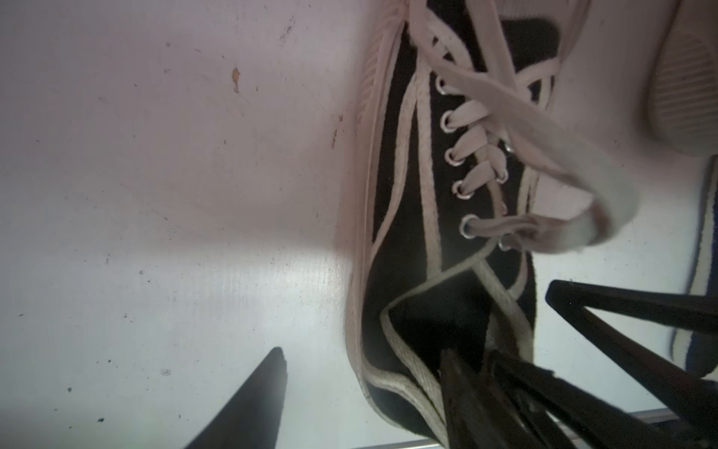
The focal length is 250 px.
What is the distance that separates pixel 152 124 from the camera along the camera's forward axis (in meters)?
0.124

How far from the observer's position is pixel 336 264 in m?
0.159

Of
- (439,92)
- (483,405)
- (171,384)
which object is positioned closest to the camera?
(483,405)

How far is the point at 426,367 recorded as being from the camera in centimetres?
11.8

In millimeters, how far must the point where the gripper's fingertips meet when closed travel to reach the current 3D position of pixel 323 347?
84

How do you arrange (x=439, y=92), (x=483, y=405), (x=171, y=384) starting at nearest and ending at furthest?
(x=483, y=405) → (x=439, y=92) → (x=171, y=384)

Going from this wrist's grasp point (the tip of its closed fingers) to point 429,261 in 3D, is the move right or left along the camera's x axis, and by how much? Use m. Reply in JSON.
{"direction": "right", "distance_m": 0.032}

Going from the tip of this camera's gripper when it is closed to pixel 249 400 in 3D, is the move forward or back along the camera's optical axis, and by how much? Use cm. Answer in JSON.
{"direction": "back", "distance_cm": 2.8}

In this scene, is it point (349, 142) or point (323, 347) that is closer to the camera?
point (349, 142)

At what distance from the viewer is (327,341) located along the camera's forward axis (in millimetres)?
169

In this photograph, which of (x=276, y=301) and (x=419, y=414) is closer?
(x=419, y=414)

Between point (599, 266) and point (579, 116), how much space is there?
11.6cm

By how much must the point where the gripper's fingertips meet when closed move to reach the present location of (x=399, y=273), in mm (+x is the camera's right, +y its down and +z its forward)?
(19, -28, 22)

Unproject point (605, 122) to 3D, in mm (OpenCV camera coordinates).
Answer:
(171, -64, 173)

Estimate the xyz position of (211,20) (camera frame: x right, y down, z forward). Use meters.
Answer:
(-0.071, -0.090, 0.120)

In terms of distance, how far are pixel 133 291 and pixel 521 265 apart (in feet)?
0.665

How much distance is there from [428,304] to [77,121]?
7.27 inches

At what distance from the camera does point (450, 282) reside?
0.379ft

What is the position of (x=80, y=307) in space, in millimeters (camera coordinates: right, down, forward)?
(-151, 44, 136)

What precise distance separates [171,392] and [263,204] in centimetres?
12.6

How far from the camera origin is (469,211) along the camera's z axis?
0.373ft

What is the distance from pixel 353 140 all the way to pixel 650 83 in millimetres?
211

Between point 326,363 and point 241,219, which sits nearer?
point 241,219

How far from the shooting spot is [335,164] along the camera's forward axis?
14.5cm

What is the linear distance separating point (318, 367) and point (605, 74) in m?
0.266

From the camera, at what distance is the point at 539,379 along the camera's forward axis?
0.099 m

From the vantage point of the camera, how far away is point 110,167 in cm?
12.5
